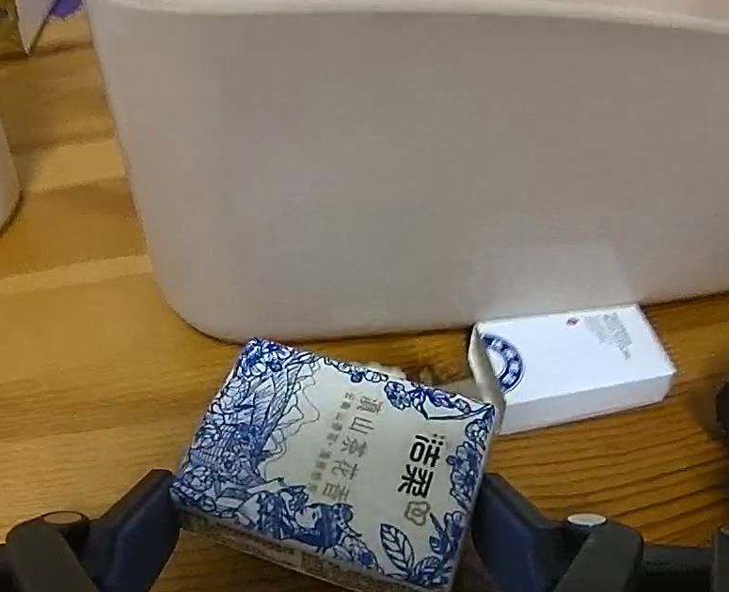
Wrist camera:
Now determine: the white card box near (572,364) or the blue-and-white tissue pack near (337,458), which is farther from the camera?
the white card box
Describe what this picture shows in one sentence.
A dark gripper holds a blue-and-white patterned pack with Chinese writing above a wooden surface, in front of a pale plastic bin and beside a small white box.
Tell me how far it is between the beige bin near (478,157) and the white card box near (572,364).
0.076 metres
what depth is the surface at (654,390) at
0.204 metres
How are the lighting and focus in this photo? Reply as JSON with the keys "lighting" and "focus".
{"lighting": "bright enough to see the objects clearly", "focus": "slightly soft, but large printed characters are readable"}
What is the distance between the camera and the beige bin near (478,157)?
0.159 metres
